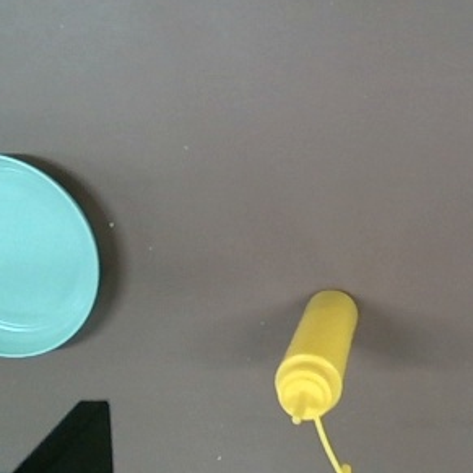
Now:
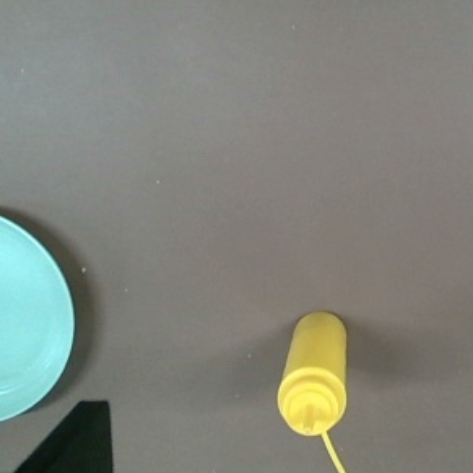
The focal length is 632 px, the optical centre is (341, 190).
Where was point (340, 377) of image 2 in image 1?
[338, 365]
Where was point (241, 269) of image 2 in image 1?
[260, 240]
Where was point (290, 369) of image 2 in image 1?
[291, 352]
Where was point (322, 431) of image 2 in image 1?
[315, 416]
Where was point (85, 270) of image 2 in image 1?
[112, 225]
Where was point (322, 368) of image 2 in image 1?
[320, 356]
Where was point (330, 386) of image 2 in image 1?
[326, 375]
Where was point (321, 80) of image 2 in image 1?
[354, 60]
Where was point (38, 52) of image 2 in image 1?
[77, 9]
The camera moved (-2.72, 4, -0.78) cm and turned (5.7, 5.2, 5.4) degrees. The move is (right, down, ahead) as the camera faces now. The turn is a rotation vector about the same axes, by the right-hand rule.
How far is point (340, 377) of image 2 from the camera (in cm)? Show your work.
In image 1: (338, 365)
Lens distortion: small
Corrected for the turn = (338, 365) rotated by (-5.7, -5.2, -5.4) degrees = (300, 438)
Parallax in y = 438 - 377 = 61 px
Pixels from centre = 438 - 190 = 248 px
Depth = (focal length * move down - pixels from centre * move ahead) / parallax = (632 * 4 - 248 * (-0.78)) / 61 = (2528 - (-193.44)) / 61 = 2721.44 / 61 = 44.6 cm
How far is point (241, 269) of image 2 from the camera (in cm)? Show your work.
In image 1: (260, 240)
Lens distortion: small
Corrected for the turn = (260, 240) rotated by (-5.7, -5.2, -5.4) degrees = (208, 316)
Parallax in y = 316 - 269 = 47 px
Pixels from centre = 316 - 190 = 126 px
Depth = (focal length * move down - pixels from centre * move ahead) / parallax = (632 * 4 - 126 * (-0.78)) / 47 = (2528 - (-98.28)) / 47 = 2626.28 / 47 = 55.9 cm
